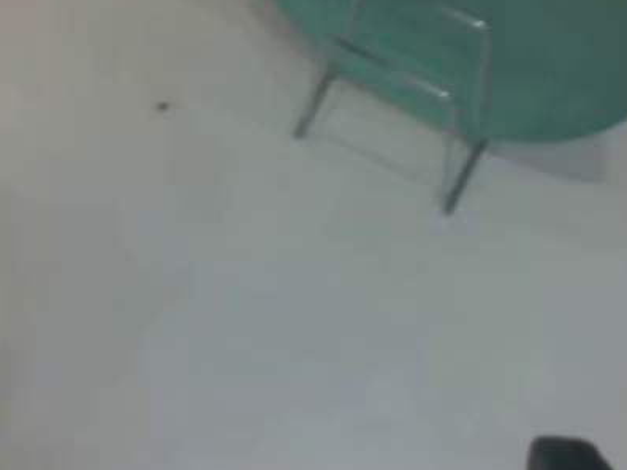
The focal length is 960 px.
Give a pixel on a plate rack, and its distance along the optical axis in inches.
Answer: (447, 94), 18.9 in
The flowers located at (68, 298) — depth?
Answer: No flowers in view, so I can't say.
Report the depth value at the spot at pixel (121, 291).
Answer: Its depth is about 18.4 in.
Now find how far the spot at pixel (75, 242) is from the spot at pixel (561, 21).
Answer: Around 9.8 in.
